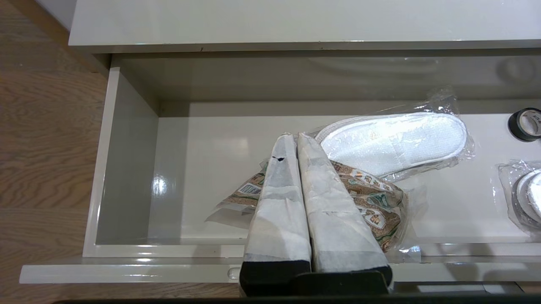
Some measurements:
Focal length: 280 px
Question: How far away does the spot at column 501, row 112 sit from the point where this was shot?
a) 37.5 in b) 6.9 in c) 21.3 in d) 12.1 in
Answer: c

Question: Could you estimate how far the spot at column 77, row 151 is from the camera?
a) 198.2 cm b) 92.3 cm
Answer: b

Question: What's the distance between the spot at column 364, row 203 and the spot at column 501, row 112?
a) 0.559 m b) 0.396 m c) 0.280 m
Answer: b

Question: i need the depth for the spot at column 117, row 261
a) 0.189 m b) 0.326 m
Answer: b

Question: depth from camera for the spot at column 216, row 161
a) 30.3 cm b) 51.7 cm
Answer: b

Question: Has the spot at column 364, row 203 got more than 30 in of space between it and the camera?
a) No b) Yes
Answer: a

